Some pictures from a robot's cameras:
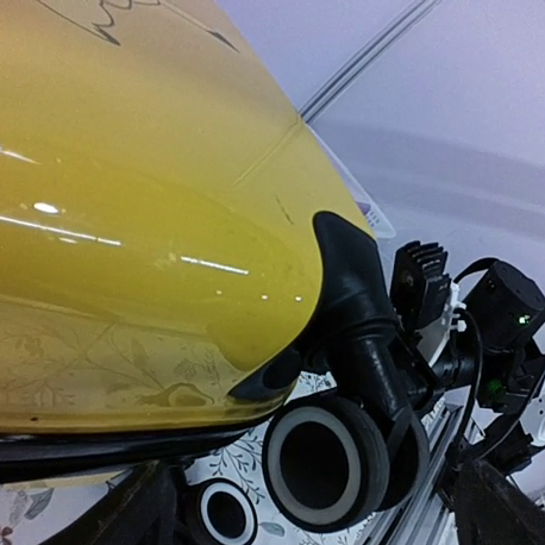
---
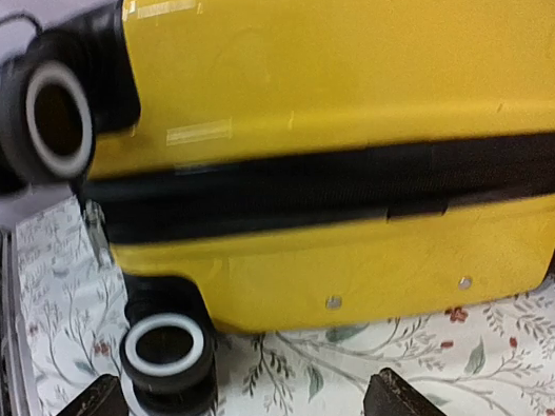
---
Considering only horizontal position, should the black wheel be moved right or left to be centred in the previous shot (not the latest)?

Left

